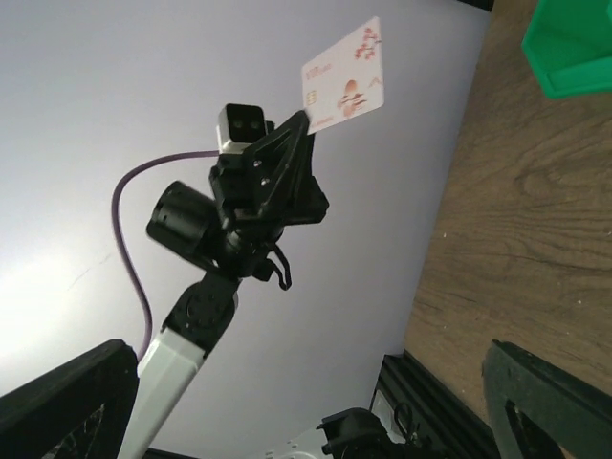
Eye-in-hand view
gripper-frame offset to the pale credit card seen at column 342, row 78 - Right: 1 in, up: 2 in, forward: 8 in
